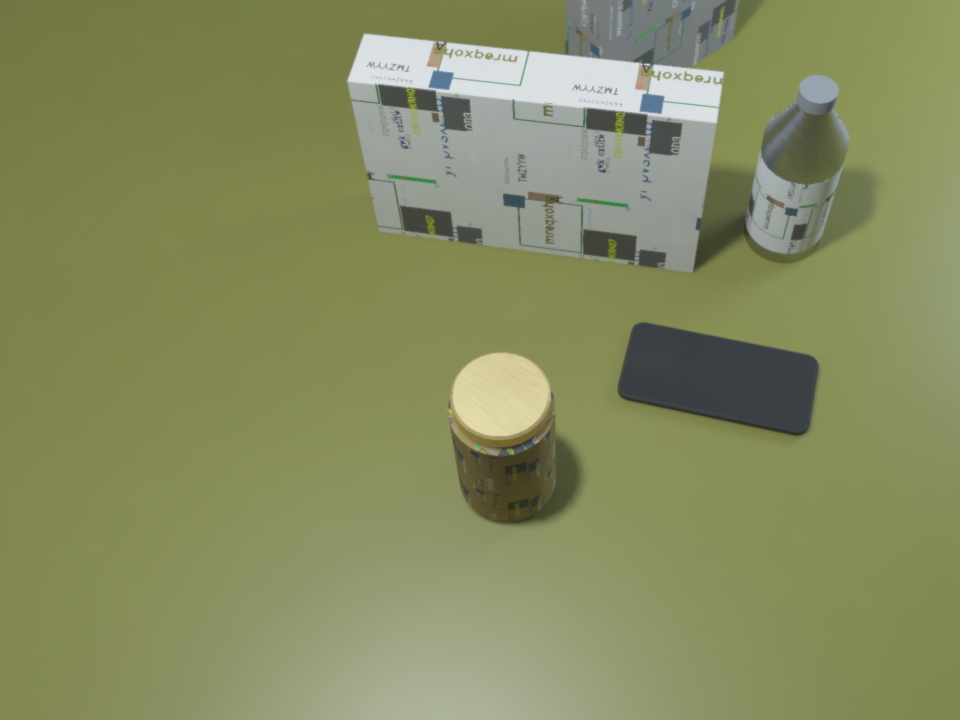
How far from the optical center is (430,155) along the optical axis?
1019 millimetres

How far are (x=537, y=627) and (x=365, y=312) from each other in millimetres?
329

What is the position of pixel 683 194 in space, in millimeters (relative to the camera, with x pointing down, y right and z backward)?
(-137, 168, -995)

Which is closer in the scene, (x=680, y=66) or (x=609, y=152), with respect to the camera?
(x=609, y=152)

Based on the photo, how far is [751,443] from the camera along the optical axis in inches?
39.13

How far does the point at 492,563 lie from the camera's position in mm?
953

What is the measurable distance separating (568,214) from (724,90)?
0.861ft

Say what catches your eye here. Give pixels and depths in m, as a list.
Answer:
- jar (503, 436): 0.850 m
- phone (719, 378): 1.018 m

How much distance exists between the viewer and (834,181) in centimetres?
100.2

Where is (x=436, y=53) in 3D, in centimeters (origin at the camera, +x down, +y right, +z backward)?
(-24.7, -3.5, -97.1)

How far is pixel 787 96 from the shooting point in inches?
46.76

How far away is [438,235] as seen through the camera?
1.115 meters

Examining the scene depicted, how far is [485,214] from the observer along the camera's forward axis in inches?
42.27

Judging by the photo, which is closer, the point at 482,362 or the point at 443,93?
the point at 482,362

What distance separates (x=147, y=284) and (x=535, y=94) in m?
0.414

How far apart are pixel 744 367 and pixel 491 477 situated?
262 mm

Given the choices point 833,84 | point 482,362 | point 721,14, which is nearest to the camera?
point 482,362

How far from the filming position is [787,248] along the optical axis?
3.496 feet
